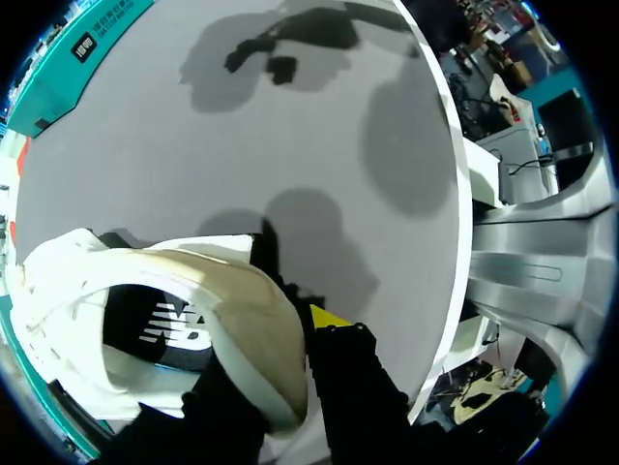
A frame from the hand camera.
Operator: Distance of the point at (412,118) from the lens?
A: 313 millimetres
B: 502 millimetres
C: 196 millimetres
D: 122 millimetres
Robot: C
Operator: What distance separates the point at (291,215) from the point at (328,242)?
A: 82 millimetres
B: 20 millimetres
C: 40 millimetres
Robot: C
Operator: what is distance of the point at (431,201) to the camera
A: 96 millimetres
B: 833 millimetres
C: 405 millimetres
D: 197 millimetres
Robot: D
